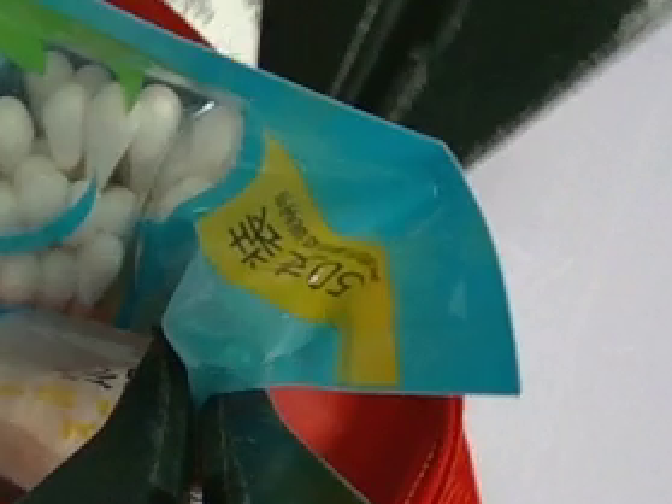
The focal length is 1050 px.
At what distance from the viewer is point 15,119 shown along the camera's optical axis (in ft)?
0.352

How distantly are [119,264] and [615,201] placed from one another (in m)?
0.457

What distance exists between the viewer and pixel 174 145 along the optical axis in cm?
11.2

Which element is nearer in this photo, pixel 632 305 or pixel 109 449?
pixel 109 449

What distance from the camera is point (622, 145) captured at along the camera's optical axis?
53.9 centimetres

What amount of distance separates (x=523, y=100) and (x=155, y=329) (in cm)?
5.2

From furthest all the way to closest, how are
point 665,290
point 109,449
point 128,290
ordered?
point 665,290 → point 128,290 → point 109,449

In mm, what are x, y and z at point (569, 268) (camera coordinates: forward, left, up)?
(559, -119, -8)

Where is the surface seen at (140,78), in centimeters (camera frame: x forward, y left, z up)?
(11.0, 2.1, 1.9)

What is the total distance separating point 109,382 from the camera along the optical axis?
0.128m

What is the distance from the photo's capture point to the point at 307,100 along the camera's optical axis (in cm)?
11.5

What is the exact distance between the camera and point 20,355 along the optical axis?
125mm

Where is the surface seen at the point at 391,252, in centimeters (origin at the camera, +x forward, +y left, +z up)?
(12.1, -0.6, 0.0)

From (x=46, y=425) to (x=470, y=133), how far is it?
0.214 ft

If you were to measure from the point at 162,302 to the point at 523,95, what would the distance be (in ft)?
0.164

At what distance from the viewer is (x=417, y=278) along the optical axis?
0.400 ft

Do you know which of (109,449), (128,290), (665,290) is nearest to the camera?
(109,449)

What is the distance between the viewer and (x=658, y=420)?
1.766 feet

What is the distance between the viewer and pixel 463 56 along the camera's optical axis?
0.425 feet

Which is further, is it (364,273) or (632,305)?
(632,305)

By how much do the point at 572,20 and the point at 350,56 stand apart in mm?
27

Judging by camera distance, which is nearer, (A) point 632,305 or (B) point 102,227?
(B) point 102,227

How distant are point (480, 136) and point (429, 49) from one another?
1.2cm
